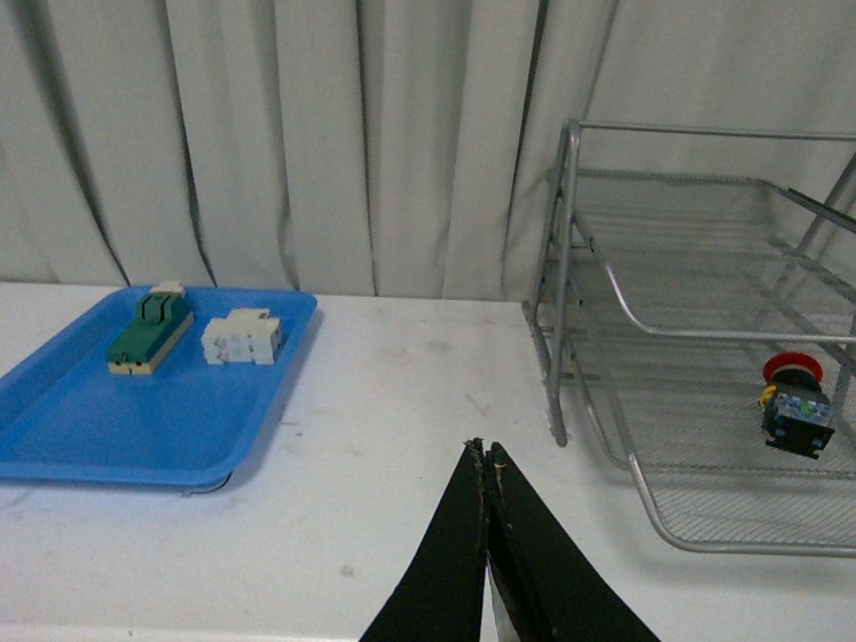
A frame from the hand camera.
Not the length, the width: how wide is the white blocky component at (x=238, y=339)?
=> 8.3 centimeters
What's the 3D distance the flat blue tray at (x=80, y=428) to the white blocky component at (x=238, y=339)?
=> 16.8 centimeters
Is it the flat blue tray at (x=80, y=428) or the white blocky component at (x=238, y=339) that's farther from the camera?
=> The white blocky component
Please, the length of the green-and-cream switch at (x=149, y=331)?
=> 12.3 centimeters
